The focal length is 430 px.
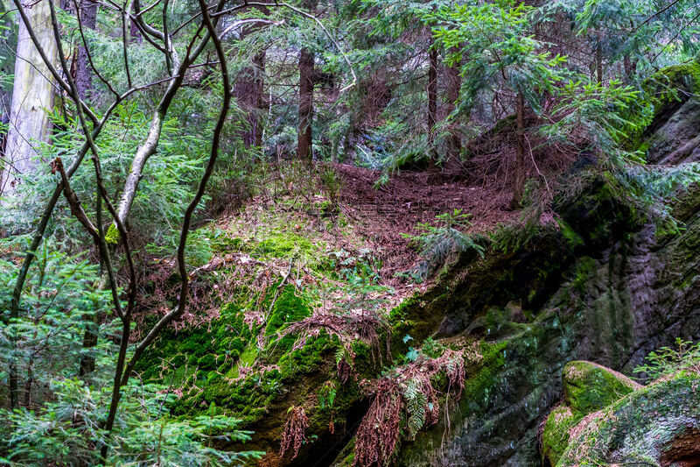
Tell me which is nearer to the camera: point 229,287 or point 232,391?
point 232,391

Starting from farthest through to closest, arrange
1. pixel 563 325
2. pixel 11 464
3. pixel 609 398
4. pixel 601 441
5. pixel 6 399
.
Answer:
pixel 563 325
pixel 609 398
pixel 601 441
pixel 6 399
pixel 11 464

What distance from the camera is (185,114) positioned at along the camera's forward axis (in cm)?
659

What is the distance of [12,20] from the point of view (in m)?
9.75

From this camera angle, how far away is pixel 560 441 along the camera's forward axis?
188 inches

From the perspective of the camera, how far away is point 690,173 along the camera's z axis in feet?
16.6

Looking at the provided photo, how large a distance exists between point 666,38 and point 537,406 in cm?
1189

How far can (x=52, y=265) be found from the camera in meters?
2.76

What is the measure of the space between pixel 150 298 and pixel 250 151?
315 centimetres

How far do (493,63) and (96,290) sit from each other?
4589mm

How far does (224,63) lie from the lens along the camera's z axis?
1259 mm

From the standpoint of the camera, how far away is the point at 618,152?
16.9 feet

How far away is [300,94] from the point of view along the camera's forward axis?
8.91 m

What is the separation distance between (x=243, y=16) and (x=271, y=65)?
3.12 metres

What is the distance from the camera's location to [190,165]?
16.5 feet

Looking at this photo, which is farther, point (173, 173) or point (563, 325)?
point (563, 325)

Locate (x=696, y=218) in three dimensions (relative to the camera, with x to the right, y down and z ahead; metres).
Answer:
(5.16, -0.22, 6.42)

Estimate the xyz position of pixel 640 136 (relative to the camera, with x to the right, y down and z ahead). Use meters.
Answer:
(4.84, -1.62, 7.19)

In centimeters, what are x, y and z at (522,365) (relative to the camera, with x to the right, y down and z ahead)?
(220, 168, 549)

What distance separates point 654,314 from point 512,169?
290cm

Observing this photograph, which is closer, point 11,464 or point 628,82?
point 11,464

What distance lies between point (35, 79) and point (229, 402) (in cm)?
595

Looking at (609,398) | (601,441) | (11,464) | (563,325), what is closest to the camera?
(11,464)
